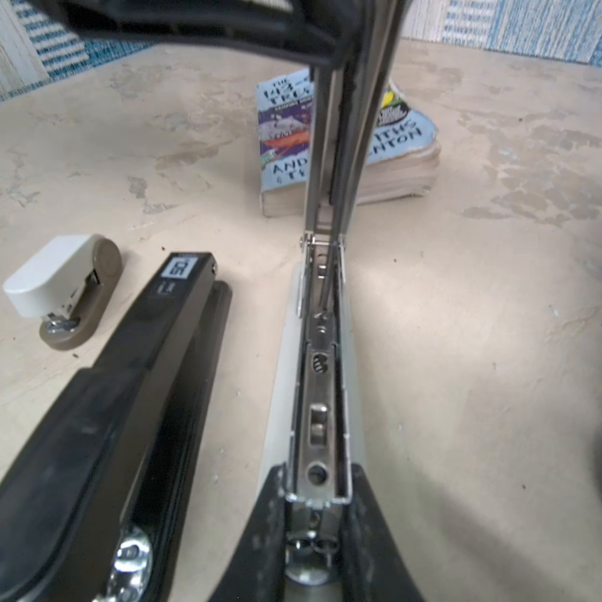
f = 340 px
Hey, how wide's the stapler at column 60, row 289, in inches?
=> 2.4in
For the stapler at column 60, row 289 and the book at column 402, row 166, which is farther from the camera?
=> The book
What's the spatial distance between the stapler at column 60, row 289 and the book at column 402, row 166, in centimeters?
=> 21.9cm
